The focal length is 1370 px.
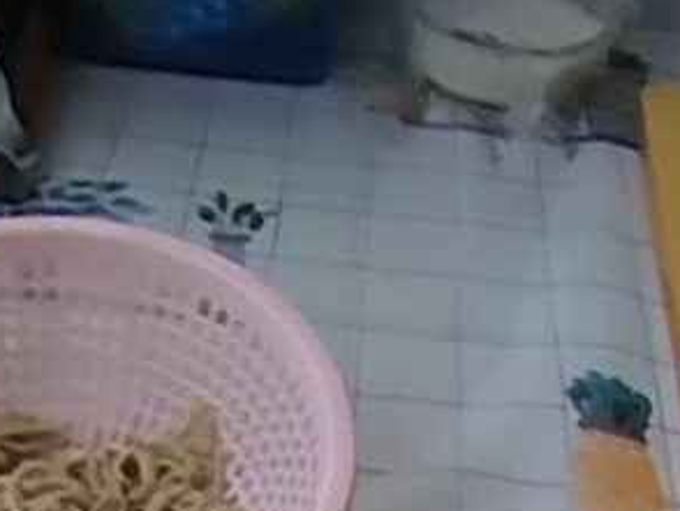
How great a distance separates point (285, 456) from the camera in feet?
1.897

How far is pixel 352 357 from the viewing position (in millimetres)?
690

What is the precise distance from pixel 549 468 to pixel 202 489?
164 mm

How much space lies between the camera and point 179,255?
60.0 centimetres

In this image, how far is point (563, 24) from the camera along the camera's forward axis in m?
0.934

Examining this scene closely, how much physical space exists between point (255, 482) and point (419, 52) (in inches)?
14.05

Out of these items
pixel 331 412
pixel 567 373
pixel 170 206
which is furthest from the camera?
pixel 170 206

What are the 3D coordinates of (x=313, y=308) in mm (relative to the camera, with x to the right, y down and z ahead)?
(-14, 28, 715)

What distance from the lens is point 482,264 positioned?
749 millimetres

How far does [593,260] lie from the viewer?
0.754 m

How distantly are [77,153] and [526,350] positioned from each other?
28.6 centimetres

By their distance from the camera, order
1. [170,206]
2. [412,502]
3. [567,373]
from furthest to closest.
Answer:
[170,206] → [567,373] → [412,502]

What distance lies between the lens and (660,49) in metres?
0.924

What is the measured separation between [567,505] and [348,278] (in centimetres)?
17.6

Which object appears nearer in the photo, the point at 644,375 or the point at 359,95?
the point at 644,375

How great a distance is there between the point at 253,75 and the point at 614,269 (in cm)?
26.1

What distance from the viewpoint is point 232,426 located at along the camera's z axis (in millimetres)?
615

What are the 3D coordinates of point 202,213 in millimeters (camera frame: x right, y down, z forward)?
(-78, -23, 773)

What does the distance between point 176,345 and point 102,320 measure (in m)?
0.038

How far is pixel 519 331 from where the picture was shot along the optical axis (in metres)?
0.717

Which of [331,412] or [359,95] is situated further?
[359,95]

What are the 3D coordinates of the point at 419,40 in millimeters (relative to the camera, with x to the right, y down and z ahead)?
(50, -134, 855)

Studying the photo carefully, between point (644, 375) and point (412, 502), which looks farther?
point (644, 375)
